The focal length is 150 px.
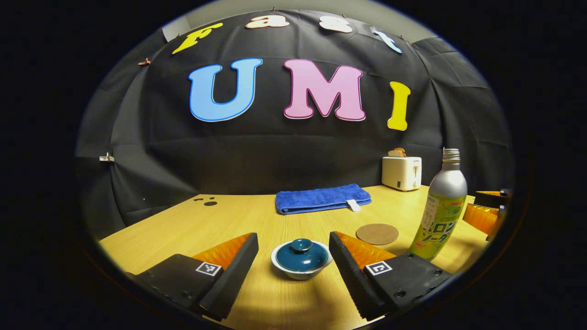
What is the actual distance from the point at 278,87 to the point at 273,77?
0.059 m

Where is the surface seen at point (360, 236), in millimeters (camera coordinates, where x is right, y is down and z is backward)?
(141, 162, -251)

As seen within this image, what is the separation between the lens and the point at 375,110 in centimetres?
58.3

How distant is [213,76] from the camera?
1.451ft

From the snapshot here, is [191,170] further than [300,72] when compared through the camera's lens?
Yes

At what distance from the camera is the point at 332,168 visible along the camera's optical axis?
66.2 cm

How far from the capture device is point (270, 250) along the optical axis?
0.790ft

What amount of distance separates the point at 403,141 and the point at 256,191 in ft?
2.771

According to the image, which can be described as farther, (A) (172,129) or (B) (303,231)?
(A) (172,129)

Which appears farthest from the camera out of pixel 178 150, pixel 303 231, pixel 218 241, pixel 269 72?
pixel 178 150

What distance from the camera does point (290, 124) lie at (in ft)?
1.877

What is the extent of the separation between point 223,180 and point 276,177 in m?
0.248

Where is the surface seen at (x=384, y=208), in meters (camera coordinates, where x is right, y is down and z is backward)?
(0.297, 0.150, -0.394)

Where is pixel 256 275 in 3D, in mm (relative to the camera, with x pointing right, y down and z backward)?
(-55, 186, -162)

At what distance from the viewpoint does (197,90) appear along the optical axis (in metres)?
0.450

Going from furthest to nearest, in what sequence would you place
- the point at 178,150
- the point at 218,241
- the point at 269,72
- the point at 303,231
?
the point at 178,150 > the point at 269,72 > the point at 303,231 > the point at 218,241

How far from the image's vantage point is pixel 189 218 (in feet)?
1.155

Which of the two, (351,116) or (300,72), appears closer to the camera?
(300,72)

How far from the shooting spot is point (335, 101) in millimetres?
553

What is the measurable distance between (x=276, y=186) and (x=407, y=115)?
84.5 cm

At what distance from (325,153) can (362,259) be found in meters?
0.581

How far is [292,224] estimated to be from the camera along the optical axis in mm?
368

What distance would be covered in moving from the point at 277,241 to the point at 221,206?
1.116ft
